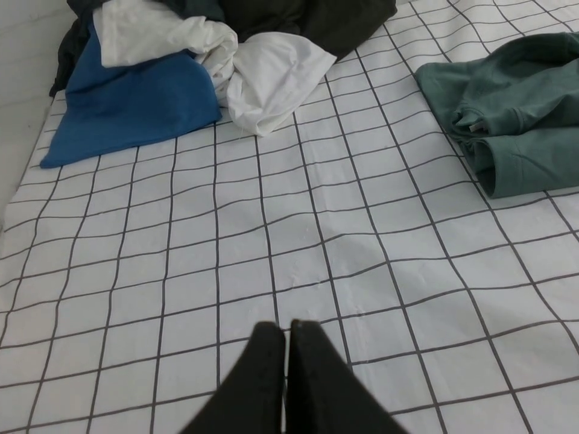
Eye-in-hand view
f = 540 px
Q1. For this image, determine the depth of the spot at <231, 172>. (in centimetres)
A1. 56.5 cm

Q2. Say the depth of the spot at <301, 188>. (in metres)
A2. 0.528 m

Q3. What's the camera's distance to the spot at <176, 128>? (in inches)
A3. 25.0 in

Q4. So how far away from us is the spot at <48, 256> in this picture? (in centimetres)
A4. 51.8 cm

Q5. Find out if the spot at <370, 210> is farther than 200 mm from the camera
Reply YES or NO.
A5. YES

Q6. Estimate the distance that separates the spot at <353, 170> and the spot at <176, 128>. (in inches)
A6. 8.9 in

